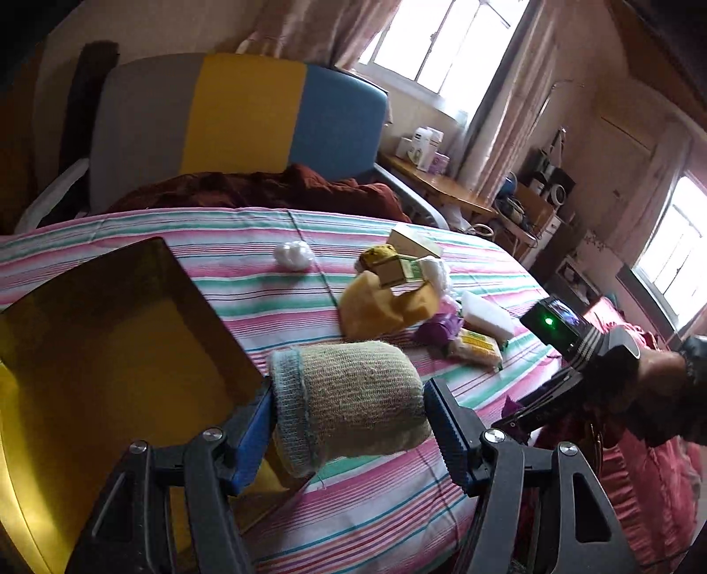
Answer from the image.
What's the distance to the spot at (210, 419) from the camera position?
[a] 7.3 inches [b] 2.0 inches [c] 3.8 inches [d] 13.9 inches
a
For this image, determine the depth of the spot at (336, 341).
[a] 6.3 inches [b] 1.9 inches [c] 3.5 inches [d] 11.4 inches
d
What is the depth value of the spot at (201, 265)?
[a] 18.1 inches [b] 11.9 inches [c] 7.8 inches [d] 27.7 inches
b
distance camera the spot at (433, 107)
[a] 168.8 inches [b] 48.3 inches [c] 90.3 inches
b
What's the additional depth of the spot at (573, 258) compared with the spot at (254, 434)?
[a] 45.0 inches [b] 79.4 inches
b
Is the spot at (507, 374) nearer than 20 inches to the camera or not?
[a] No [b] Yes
b
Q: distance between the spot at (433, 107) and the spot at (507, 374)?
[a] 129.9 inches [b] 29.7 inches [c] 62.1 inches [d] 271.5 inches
c
